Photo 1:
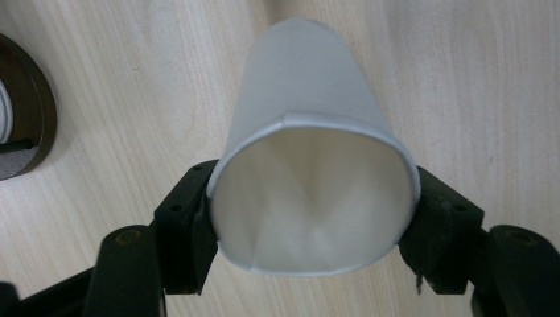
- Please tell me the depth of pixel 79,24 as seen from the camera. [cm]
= 18.7
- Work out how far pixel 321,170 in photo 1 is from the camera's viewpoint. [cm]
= 9.2
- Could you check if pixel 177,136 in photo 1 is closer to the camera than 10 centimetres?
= Nope
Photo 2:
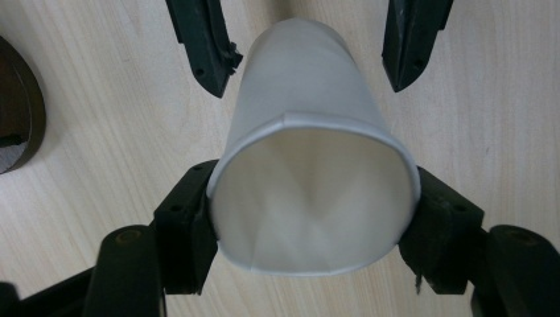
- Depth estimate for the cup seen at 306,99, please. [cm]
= 6.0
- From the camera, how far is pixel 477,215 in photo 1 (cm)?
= 6.3
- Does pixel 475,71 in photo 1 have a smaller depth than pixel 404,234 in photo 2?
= Nope
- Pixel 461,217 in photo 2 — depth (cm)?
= 6.1
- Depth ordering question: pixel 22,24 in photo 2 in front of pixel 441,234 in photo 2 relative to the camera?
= Nope
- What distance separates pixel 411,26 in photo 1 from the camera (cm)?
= 17.4
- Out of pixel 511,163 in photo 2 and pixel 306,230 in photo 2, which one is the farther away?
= pixel 511,163 in photo 2
